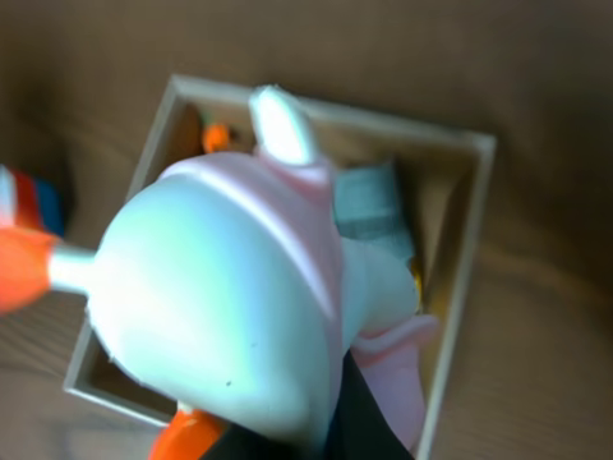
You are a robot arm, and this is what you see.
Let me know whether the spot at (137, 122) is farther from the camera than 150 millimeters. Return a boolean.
true
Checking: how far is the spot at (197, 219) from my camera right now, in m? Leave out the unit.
0.073
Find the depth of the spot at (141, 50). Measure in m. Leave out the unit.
0.373
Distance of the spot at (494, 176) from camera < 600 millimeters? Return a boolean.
true
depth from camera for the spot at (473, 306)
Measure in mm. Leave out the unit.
297
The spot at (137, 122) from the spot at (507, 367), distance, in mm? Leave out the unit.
352
